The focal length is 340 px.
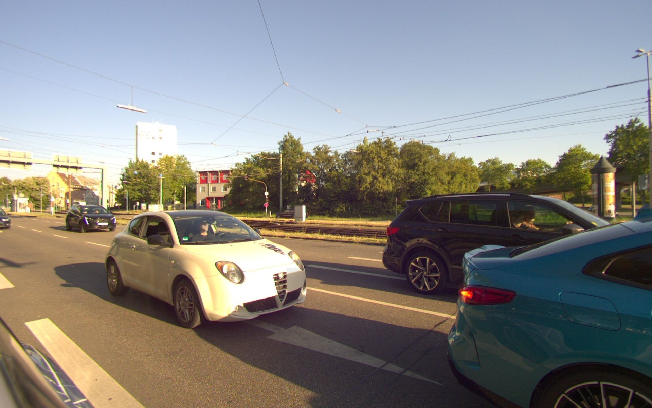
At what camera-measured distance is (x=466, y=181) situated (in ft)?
194

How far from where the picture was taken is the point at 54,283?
22.5 feet

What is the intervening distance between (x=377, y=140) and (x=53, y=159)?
1510 inches

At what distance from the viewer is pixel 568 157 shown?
71.9 m

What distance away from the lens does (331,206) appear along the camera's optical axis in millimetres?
53010

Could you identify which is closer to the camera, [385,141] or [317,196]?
[385,141]

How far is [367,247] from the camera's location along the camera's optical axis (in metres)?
12.8

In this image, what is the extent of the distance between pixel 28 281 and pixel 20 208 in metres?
74.6

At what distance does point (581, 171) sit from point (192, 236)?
87012mm

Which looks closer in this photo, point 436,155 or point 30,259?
point 30,259

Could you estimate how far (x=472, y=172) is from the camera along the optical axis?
63168mm

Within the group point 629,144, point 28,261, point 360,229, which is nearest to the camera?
point 28,261

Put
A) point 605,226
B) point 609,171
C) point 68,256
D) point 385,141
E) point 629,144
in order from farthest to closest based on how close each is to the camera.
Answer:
point 629,144 → point 385,141 → point 609,171 → point 68,256 → point 605,226

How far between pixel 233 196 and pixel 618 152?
70.2 m

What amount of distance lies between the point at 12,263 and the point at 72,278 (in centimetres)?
374

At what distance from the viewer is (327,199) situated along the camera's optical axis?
179 ft

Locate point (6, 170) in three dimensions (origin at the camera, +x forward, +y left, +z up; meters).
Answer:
(32.30, 29.95, 3.01)

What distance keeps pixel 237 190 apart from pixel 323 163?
25907mm

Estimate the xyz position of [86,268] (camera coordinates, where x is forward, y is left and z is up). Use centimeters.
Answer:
(845, 586, -160)

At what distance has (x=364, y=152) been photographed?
1900 inches

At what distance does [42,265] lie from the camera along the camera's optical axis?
9.22m

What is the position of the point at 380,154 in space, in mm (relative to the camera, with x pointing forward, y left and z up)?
(46149, -8142, 6326)

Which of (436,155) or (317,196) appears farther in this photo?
(317,196)
